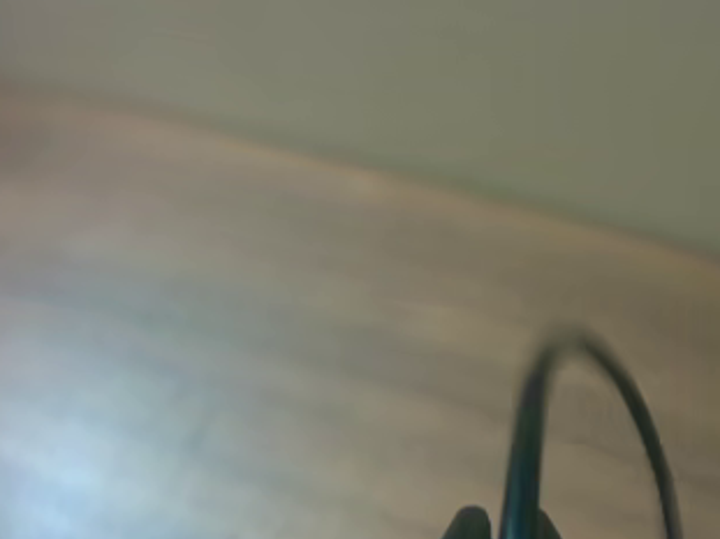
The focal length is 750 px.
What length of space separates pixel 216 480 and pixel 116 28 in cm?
48.2

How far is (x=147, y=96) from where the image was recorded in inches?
33.59

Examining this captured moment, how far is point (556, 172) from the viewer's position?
67.0cm

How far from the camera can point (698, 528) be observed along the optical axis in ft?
1.57

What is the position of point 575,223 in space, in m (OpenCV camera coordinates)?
(0.206, -0.044, 0.695)

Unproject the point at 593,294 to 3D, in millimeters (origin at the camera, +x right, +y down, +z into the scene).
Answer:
(204, 22, 633)

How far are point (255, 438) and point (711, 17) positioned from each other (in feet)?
1.48

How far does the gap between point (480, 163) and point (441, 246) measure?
89mm

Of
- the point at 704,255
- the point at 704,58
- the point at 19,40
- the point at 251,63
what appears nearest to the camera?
the point at 704,58

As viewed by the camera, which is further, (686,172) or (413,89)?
(413,89)

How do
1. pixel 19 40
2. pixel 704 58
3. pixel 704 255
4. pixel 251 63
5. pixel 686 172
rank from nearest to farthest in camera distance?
pixel 704 58
pixel 686 172
pixel 704 255
pixel 251 63
pixel 19 40

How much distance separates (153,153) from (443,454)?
460 millimetres

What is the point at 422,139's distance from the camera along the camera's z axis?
71.9cm

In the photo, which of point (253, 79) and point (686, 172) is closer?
point (686, 172)

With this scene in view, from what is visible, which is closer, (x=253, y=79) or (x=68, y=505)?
(x=68, y=505)

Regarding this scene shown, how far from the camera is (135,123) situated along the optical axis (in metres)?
0.86

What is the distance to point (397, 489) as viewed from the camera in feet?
1.73

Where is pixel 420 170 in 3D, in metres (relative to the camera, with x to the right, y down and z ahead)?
(0.062, -0.099, 0.747)

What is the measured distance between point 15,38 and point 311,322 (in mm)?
497

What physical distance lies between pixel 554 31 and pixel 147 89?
1.504 feet

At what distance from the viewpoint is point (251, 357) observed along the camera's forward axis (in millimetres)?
623

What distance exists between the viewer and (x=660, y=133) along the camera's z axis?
1.935 feet

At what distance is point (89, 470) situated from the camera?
0.57 metres
